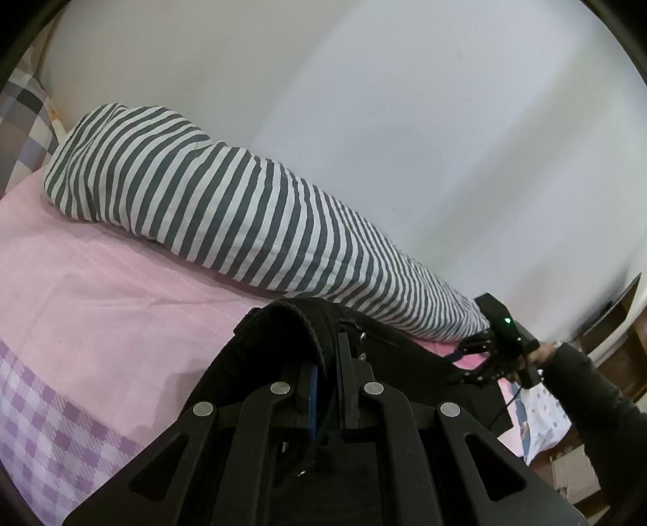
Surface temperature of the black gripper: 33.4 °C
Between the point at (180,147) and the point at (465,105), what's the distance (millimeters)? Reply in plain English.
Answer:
The straight-line distance between the point at (180,147) and the point at (465,105) is 402 mm.
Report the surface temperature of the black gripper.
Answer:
The surface temperature of the black gripper is 33.4 °C.
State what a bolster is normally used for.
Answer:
It is normally used to support or cushion the body while resting or sleeping.
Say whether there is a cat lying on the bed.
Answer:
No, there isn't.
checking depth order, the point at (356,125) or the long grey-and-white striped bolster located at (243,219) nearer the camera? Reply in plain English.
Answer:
From the camera's viewpoint, the closer of the point at (356,125) and the long grey-and-white striped bolster located at (243,219) is the long grey-and-white striped bolster located at (243,219).
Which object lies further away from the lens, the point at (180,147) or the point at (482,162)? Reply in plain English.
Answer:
Of the two, the point at (180,147) and the point at (482,162), the farther is the point at (482,162).
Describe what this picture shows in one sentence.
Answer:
A black gripper is held over a black item on a bed with pink bedding and a long striped bolster against a pale wall, while an arm on the right holds another black device.
